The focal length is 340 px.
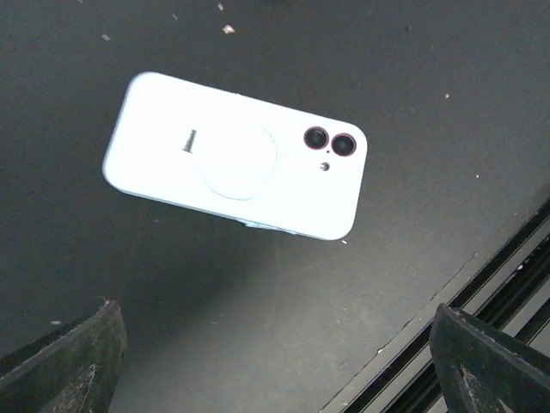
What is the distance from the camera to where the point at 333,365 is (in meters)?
0.20

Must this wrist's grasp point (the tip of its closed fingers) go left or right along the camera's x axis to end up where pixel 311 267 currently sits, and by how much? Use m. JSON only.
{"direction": "right", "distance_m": 0.021}

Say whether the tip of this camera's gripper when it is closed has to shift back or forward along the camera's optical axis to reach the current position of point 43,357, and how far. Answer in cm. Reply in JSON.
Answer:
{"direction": "back", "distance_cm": 2.9}

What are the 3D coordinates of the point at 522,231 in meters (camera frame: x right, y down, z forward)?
(0.169, 0.016, 0.228)

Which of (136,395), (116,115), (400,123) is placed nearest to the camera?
(136,395)

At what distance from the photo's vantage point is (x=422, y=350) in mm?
208

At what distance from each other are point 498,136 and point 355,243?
13.4 centimetres

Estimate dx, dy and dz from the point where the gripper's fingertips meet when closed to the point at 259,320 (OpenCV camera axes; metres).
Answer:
(-0.010, 0.033, 0.104)

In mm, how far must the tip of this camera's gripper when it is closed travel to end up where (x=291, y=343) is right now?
114

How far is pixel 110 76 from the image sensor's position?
21.3cm

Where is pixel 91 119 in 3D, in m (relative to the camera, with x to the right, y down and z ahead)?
(-0.114, -0.056, 0.207)

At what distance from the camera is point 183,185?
197 millimetres

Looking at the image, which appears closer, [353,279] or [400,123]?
[353,279]

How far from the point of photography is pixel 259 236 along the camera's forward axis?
207mm

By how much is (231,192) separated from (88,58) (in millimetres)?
128

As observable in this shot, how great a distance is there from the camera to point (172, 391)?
0.617 feet

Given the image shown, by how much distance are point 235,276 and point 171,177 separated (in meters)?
0.07

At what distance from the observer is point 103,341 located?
8.4cm

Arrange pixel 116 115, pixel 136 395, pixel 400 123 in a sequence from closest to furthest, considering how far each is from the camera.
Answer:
pixel 136 395, pixel 116 115, pixel 400 123

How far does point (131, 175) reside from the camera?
194mm

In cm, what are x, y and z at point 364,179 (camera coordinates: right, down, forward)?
(5.8, -1.9, 22.1)

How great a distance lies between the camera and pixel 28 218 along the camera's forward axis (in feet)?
0.64

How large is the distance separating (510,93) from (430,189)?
101 millimetres

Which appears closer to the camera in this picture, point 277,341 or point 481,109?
point 277,341

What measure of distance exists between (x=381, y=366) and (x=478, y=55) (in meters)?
0.23
